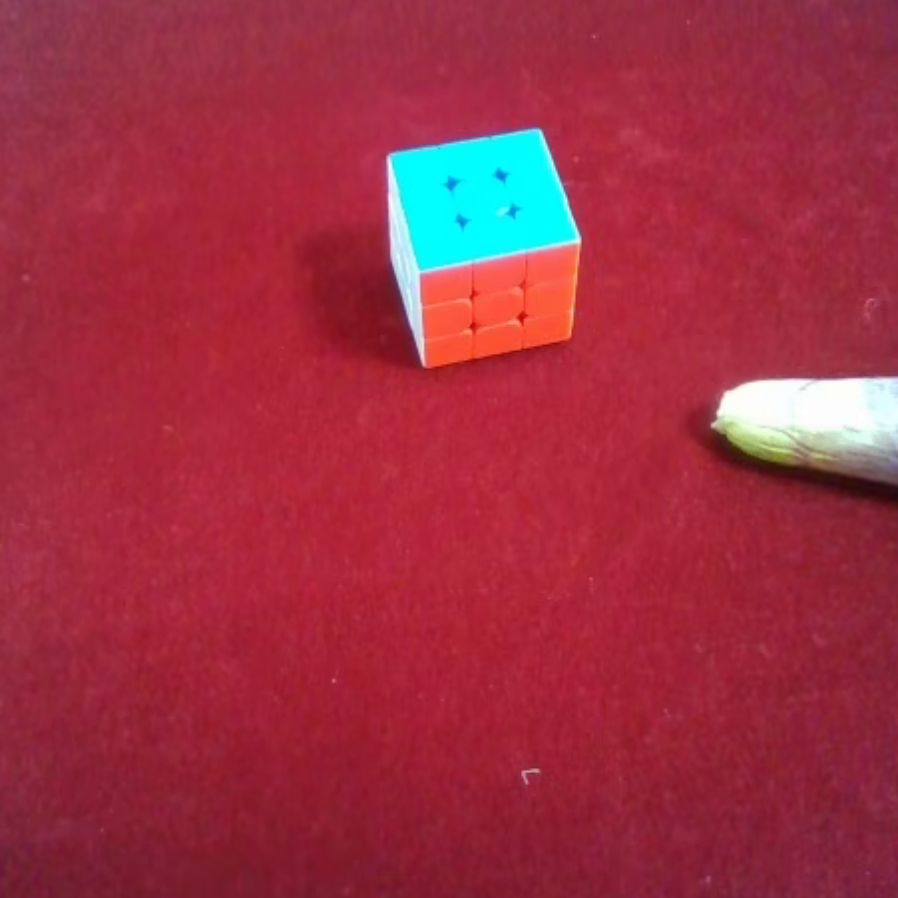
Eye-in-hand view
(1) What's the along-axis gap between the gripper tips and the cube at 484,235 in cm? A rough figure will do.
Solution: Approximately 30 cm.
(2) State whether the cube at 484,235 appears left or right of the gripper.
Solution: Right.
